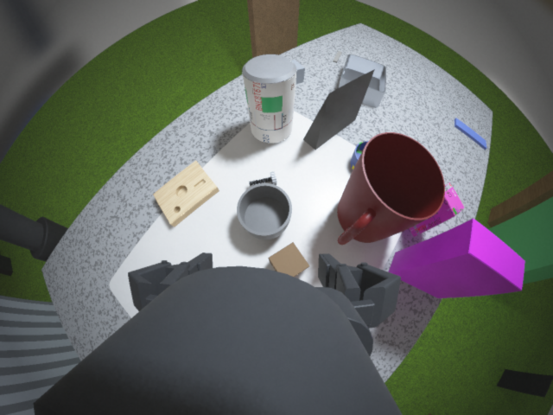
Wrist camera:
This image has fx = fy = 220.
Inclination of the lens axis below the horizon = 69°
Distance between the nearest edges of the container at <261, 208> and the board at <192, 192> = 46 mm
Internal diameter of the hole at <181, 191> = 18 mm
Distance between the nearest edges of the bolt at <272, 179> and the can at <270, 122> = 54 mm
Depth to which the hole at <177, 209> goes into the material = 9 mm
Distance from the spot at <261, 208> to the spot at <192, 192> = 99 mm
